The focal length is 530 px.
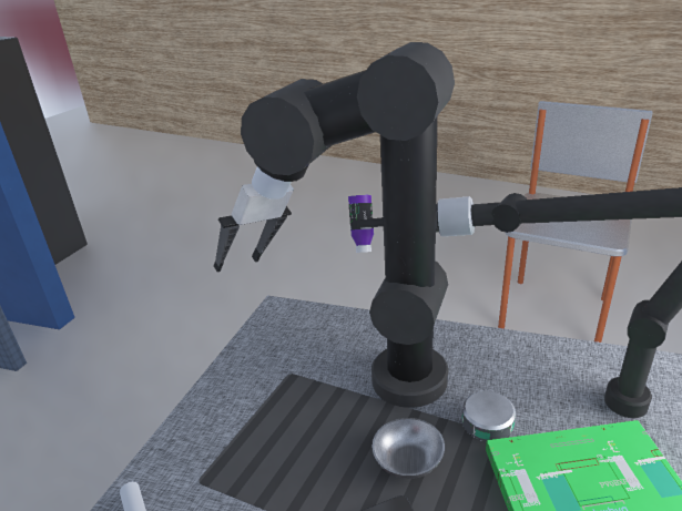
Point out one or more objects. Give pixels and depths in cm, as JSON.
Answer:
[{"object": "box", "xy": [593, 487], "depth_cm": 71.4}, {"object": "bowl", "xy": [408, 448], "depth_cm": 82.4}, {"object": "can", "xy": [488, 416], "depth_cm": 82.7}, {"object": "bottle", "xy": [360, 213], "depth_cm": 102.1}]

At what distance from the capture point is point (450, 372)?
972mm

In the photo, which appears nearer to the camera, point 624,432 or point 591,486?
point 591,486

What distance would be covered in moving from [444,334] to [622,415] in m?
0.361

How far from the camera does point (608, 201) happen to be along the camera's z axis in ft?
2.540

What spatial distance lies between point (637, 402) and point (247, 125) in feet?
2.424

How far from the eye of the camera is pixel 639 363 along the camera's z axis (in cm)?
80.1

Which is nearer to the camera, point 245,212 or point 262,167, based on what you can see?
point 262,167

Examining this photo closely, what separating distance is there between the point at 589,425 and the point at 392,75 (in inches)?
24.99

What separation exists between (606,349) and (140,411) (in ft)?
5.127

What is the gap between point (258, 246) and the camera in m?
0.970

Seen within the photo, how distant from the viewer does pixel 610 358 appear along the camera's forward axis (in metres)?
0.971

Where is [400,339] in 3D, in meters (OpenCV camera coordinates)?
(0.096, 0.135, 0.847)

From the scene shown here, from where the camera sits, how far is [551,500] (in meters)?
0.703

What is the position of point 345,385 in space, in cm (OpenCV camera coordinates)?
(0.9, 23.5, 96.6)

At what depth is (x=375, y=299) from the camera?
0.826 m

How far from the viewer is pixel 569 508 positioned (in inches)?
27.17
